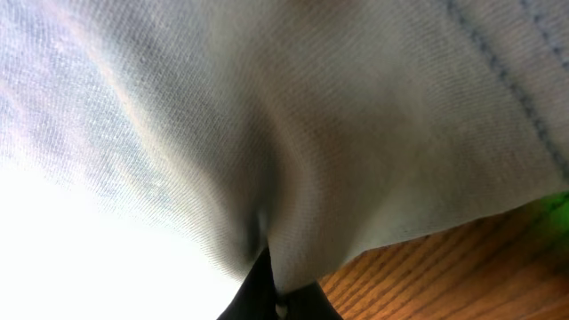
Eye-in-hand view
Please report the distance between the lens and pixel (x=337, y=130).
A: 1.7 cm
B: 6.5 cm
C: 4.1 cm
D: 2.6 cm
Answer: B: 6.5 cm
What's the camera depth reading for pixel (x=85, y=145)?
A: 12.2 cm
B: 3.6 cm
C: 5.4 cm
D: 8.1 cm
Answer: D: 8.1 cm
Give me the depth of pixel (x=109, y=79).
A: 3.5 cm
B: 6.8 cm
Answer: B: 6.8 cm
the depth at pixel (x=52, y=161)?
A: 5.5 cm
B: 8.5 cm
Answer: B: 8.5 cm
Camera distance of pixel (x=566, y=193)?
A: 6.2 cm
B: 12.5 cm
Answer: A: 6.2 cm
